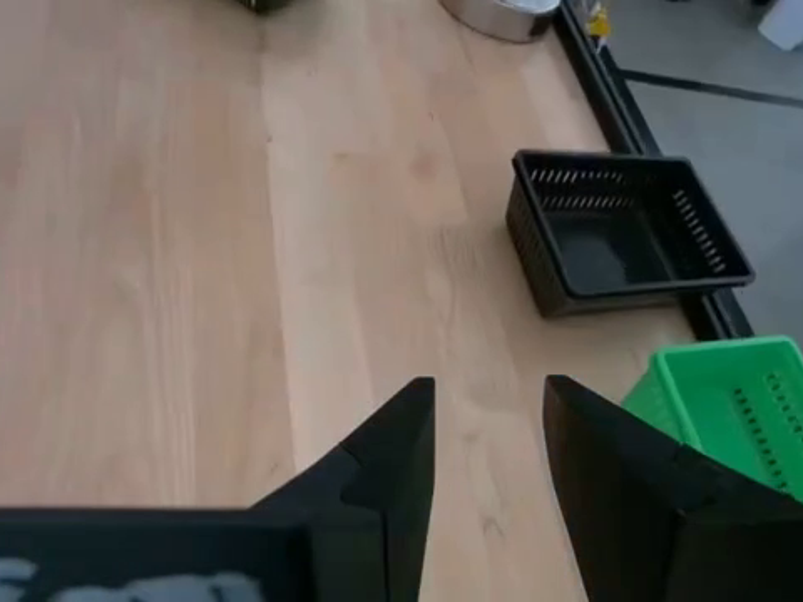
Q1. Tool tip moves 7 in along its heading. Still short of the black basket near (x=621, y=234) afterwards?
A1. Yep.

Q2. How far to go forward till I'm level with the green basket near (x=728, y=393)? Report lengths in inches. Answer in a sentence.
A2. Ignoring sideways offset, the green basket near (x=728, y=393) is ahead of the fingertips along the gripper's axis by 8.9 in.

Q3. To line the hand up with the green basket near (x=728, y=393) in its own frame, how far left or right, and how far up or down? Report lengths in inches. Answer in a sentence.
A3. The sideways and vertical offset from the gripper's axis to the green basket near (x=728, y=393) is 7.4 in right and 5.1 in down.

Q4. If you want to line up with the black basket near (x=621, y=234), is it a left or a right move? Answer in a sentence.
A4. Measured against the claw, the black basket near (x=621, y=234) lies right.

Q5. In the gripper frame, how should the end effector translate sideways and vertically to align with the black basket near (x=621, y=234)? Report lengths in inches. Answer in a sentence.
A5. In the gripper frame, pointing the fingers straight at the black basket near (x=621, y=234) calls for a shift of 5.3 in right and 1.7 in down.

